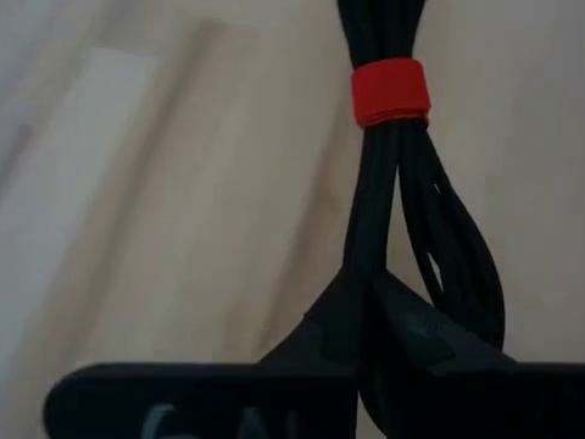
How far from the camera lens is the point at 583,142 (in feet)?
0.482

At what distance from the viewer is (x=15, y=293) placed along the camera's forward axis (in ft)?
0.576

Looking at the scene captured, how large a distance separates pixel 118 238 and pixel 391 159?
0.123 m

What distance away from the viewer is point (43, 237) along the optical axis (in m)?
0.182

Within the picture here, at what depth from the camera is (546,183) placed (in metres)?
0.145

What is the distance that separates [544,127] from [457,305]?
0.097 metres

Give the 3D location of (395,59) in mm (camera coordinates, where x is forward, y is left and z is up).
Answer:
(108, -29, 45)

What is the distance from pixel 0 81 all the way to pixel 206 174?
0.128 m

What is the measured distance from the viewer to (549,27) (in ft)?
0.540

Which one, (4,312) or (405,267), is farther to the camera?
(4,312)

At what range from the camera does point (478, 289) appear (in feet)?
0.353

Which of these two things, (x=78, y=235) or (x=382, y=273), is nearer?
(x=382, y=273)

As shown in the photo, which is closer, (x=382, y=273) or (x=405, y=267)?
(x=382, y=273)

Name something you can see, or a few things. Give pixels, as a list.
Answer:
- red tie [389,93]

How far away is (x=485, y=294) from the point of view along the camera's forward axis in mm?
106

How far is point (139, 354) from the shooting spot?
0.516 feet

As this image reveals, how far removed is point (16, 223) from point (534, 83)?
23.4 centimetres

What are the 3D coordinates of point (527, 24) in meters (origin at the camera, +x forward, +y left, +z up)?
(0.167, -0.106, 0.088)
